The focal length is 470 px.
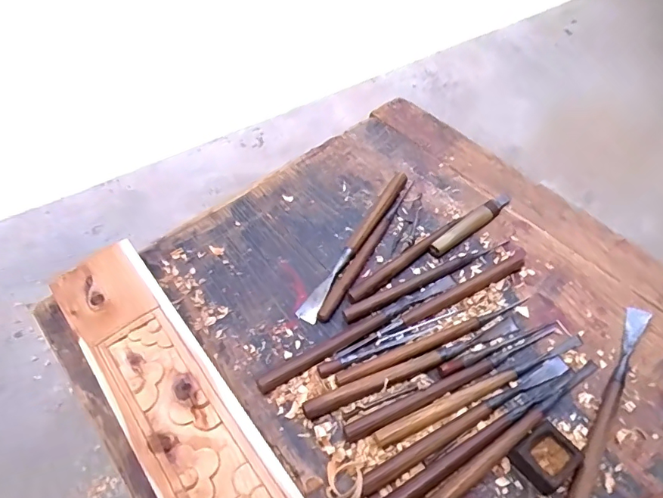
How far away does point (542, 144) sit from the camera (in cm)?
142.5

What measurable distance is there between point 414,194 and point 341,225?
11.4cm

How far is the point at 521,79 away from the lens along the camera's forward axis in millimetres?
1647

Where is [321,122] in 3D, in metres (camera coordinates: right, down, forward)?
(-0.030, -0.403, 1.510)

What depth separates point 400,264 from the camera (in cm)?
58.1

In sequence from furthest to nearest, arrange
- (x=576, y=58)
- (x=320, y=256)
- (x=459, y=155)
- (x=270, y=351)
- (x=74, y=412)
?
(x=576, y=58) > (x=74, y=412) > (x=459, y=155) > (x=320, y=256) > (x=270, y=351)

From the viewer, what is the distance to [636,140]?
4.790ft

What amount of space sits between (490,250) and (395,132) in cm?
26.0

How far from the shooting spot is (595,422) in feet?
1.488

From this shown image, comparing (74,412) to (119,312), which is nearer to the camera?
(119,312)

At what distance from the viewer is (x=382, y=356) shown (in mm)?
511

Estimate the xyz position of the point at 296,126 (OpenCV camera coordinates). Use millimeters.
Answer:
(-109, -388, 1501)

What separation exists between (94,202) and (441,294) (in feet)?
4.023

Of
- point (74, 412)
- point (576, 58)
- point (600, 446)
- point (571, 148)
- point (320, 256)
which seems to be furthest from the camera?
point (576, 58)

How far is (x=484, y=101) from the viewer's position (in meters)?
1.521

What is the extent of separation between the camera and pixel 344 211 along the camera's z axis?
2.149 ft

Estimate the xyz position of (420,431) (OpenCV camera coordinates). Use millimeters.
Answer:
(88, 179, 459)

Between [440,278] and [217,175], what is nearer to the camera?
[440,278]

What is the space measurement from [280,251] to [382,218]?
0.144 metres

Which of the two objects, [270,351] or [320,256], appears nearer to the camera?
[270,351]

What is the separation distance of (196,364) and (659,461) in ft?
1.524

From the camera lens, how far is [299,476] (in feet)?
1.473

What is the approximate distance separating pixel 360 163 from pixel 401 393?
1.155 feet
